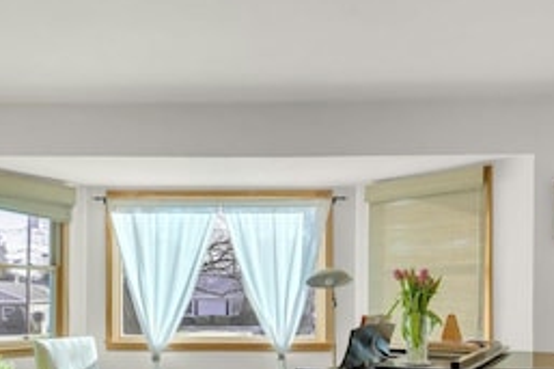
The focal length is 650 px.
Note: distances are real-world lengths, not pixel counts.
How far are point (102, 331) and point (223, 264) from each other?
1219 millimetres

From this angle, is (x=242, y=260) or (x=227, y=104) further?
(x=242, y=260)

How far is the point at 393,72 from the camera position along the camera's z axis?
406cm

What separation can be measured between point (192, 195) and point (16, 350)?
197 cm

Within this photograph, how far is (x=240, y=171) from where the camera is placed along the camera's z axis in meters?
5.08

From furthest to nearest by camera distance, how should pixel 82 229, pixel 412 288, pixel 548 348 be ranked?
pixel 82 229 → pixel 548 348 → pixel 412 288

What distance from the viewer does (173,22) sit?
3225 millimetres

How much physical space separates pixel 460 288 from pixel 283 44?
93.7 inches

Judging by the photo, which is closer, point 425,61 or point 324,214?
point 425,61

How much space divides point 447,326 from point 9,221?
3387mm

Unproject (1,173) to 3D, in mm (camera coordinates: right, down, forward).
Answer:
(-2080, -80, 4774)

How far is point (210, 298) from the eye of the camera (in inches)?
225

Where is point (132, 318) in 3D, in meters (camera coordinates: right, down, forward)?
(-1.29, 1.19, 5.60)

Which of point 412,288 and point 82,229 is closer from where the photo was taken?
point 412,288

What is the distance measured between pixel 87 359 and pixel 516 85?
3.53 meters

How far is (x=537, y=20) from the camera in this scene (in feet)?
11.3

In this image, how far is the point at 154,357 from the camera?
532cm

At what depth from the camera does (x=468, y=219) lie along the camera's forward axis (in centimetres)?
496

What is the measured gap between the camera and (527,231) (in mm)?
4594

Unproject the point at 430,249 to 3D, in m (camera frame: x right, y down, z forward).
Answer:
(1.13, 0.52, 5.11)

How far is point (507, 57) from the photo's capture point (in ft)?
12.8

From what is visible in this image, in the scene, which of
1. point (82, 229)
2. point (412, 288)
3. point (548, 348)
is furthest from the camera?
point (82, 229)

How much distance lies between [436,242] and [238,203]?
1.65 metres
